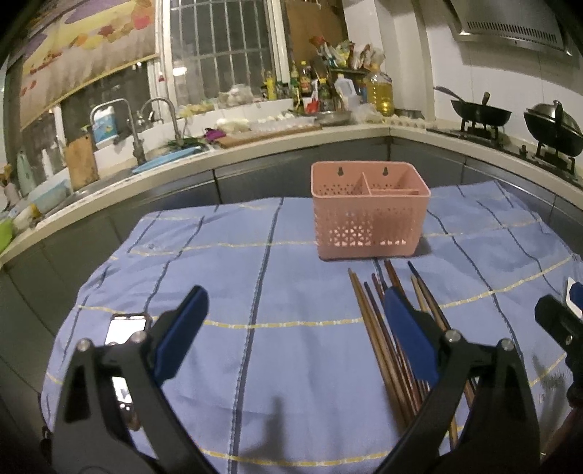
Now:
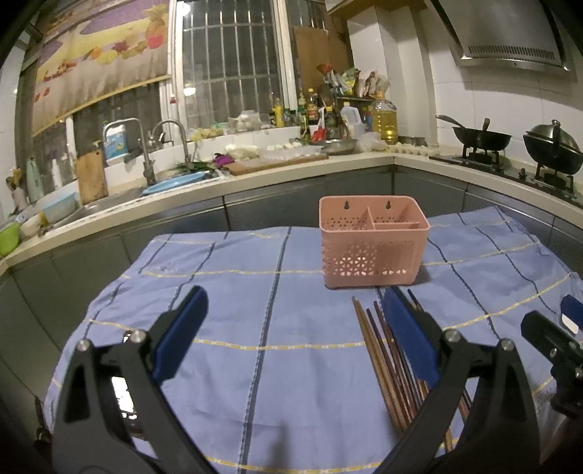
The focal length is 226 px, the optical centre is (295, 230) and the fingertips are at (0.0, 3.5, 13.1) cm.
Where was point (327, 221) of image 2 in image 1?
[319, 188]
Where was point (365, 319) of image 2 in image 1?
[362, 292]
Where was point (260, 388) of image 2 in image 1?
[249, 371]
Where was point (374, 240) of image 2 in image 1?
[370, 206]
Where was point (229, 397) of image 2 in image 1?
[216, 382]
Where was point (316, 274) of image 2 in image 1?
[309, 245]
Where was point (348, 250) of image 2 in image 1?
[342, 218]
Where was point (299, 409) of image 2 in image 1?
[291, 393]
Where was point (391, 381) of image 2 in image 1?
[391, 361]
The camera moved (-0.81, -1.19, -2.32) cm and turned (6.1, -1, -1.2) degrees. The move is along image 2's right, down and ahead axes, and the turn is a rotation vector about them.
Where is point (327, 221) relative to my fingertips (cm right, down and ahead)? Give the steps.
In image 1: (319, 188)
Lens distortion: small
Without the rotation = (319, 188) rotated by (-6.1, 1, 1.2) degrees = (323, 213)
Shift in y = 213 - 221 = -8 px, too small to triangulate
Depth ~ 38.5 cm
Right of the camera ~ 5.4 cm
Down from the camera ~ -1.7 cm
Offset = (right, down, depth) - fingertips = (5.4, -1.7, 38.5) - (0.0, 3.5, 13.1) = (5.4, -5.2, 25.4) cm
If I closed now, would that point be between the fingertips? no
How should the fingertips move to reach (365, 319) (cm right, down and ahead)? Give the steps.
In image 1: (362, 292)
Lens distortion: small
Without the rotation = (362, 292) rotated by (-6.1, 1, 1.2) degrees = (367, 321)
Shift in x = 367 - 365 = 2 px, too small to triangulate
Depth ~ 27.8 cm
Right of the camera ~ 9.5 cm
Down from the camera ~ 11.9 cm
Offset = (right, down, depth) - fingertips = (9.5, 11.9, 27.8) - (0.0, 3.5, 13.1) = (9.5, 8.4, 14.7) cm
If I closed now, would that point be between the fingertips? no
